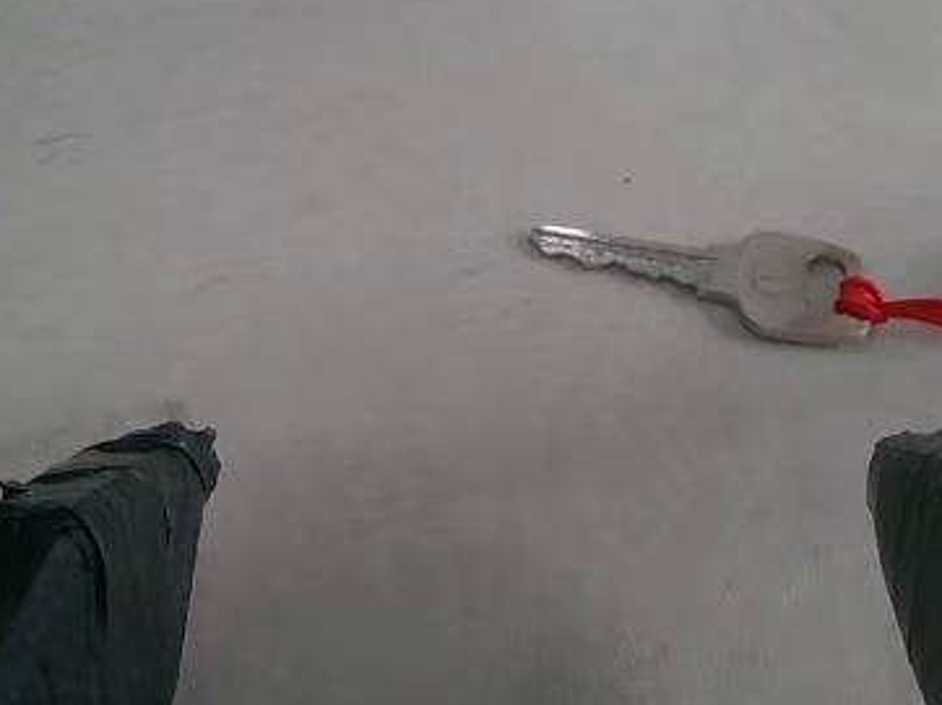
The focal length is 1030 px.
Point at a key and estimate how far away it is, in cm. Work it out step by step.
Location: (722, 269)
Edge pixels: (532, 249), (838, 296)
Size in pixels = √((838 − 532)² + (296 − 249)²) = 310 px
Real size ≈ 4.8 cm
Depth = focal length × real size / size in pixels = 1030 × 4.8 / 310 = 15.9 cm
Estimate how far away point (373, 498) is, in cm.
13.0
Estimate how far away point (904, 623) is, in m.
0.10
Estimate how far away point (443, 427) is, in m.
0.14
